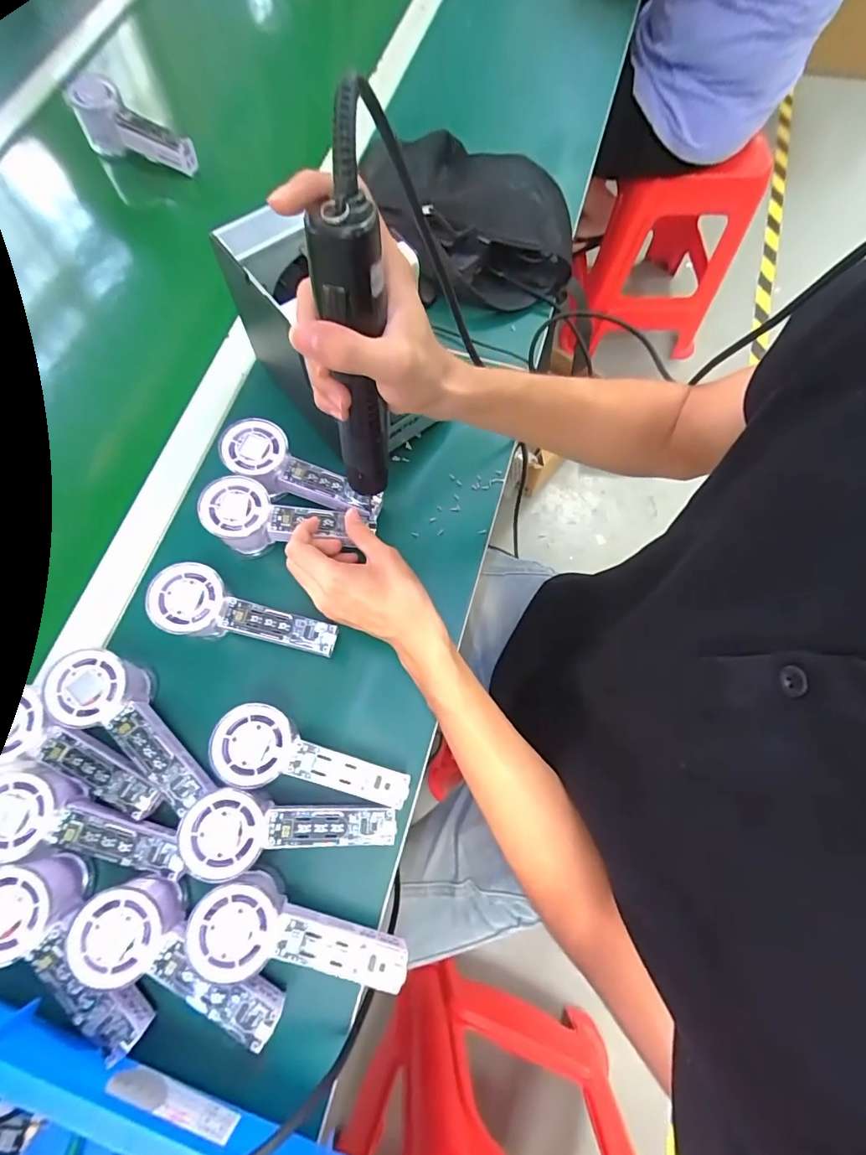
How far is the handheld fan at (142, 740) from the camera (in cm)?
39.0
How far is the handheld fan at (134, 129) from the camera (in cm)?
60.7
